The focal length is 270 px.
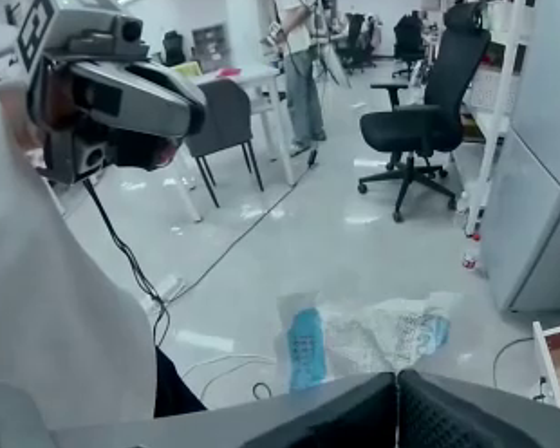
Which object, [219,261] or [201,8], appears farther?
[201,8]

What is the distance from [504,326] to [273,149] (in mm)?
2329

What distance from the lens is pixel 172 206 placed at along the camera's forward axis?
2.333 meters

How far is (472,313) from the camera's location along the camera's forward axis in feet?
3.294

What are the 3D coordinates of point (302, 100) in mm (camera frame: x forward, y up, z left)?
(2444, 1125, -153)

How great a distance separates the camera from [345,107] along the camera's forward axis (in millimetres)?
3504

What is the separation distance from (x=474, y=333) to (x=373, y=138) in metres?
1.178

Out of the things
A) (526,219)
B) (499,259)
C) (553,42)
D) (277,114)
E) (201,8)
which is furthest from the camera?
(201,8)

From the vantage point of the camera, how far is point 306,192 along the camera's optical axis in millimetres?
2067

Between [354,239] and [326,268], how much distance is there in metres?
0.270

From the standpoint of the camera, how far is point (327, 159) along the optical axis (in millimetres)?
2405

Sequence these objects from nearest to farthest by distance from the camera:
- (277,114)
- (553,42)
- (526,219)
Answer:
(553,42)
(526,219)
(277,114)

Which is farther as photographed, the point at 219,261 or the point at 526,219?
the point at 219,261

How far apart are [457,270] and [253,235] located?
1.246m

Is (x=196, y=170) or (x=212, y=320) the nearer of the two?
(x=212, y=320)

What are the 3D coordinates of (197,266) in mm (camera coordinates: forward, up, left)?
(1721, -246, 494)

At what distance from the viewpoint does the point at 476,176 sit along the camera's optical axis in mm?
1540

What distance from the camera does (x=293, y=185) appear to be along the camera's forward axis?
85.35 inches

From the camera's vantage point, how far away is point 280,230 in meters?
1.790

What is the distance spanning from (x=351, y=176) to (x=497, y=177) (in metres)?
1.206

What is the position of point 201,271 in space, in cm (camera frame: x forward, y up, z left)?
(167.8, -27.1, 46.2)

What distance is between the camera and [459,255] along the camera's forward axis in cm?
127.6

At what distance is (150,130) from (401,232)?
1.557 m
